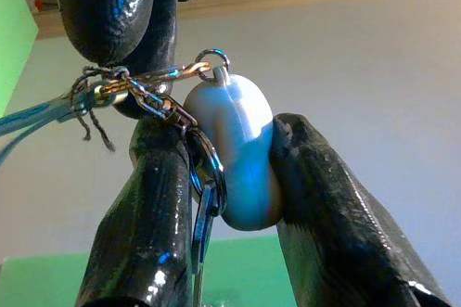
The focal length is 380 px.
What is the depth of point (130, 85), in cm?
9.1
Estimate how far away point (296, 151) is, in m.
0.08
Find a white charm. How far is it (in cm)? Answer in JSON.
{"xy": [237, 147], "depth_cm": 8.3}
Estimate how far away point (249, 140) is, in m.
0.08
